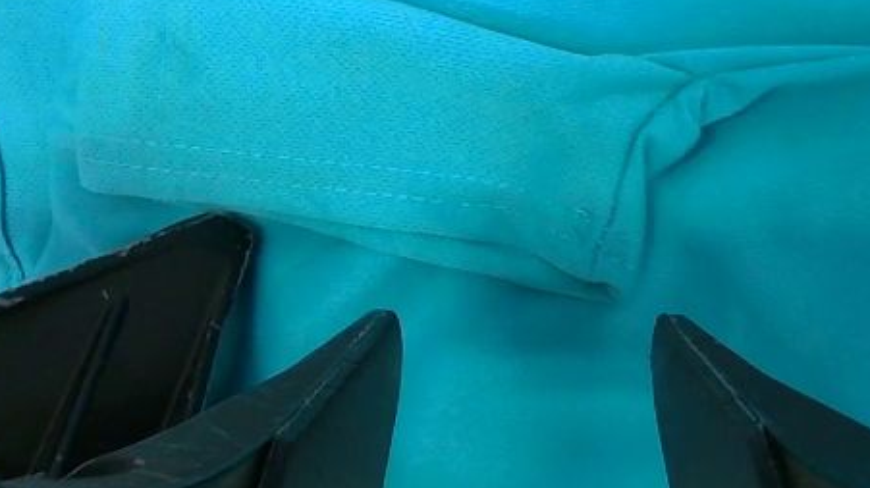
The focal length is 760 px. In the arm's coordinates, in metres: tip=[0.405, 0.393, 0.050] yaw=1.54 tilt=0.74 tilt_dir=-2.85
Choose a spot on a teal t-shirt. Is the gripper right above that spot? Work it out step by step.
Teal t-shirt: pixel (550, 53)
Spot straight below the gripper: (553, 278)
Error right in the picture ≈ -0.001 m
Error up in the picture ≈ 0.052 m
Picture right, in the arm's axes = (cos(yaw), sin(yaw)) = (cos(1.54), sin(1.54)) = (0.031, 1.000)
Picture up, in the arm's axes = (-sin(yaw), cos(yaw)) = (-1.000, 0.031)
Move = error right × picture right + error up × picture up = -0.001 × (0.031, 1.000) + 0.052 × (-1.000, 0.031) = (-0.052, 0.001) m
Goal = tip + move = (0.405, 0.393) + (-0.052, 0.001) = (0.353, 0.394) m
Distance to move = √((-0.052)² + 0.001²) = 0.052 m
Lined up (within 0.02 m)? 0.052 ≥ 0.02, so no
